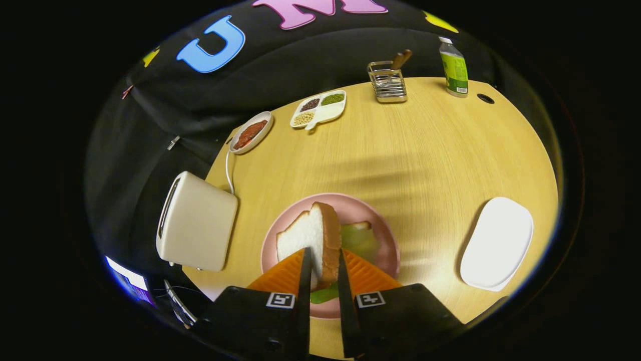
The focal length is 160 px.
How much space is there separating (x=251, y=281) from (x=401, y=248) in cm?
28.1

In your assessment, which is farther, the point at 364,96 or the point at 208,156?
the point at 208,156

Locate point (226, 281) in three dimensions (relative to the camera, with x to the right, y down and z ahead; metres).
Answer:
(-0.237, 0.260, 0.277)

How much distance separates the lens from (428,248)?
165mm

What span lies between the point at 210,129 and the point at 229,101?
280 mm

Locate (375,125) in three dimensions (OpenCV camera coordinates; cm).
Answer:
(10.3, -14.5, 30.2)

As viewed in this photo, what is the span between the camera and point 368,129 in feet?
1.002

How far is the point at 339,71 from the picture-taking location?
41.5 cm

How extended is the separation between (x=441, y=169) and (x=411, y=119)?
142 millimetres

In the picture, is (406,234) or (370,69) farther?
(370,69)

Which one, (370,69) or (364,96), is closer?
(370,69)

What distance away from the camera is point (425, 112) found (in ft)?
0.859

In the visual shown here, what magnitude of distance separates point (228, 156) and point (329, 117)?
17.66 inches

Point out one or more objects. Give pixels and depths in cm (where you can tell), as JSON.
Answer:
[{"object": "round pink plate", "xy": [381, 220], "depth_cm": 18.0}, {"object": "brown crust", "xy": [331, 237]}, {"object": "cream-coloured toaster", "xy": [198, 222], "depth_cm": 24.9}, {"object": "pale wooden table", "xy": [425, 150], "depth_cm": 22.9}, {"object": "white oval tray", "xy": [498, 243]}]

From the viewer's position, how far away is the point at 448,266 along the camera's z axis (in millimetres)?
138

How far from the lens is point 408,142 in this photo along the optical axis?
25.1cm

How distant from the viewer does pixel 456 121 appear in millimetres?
219

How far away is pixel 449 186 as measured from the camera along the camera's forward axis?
0.187 metres
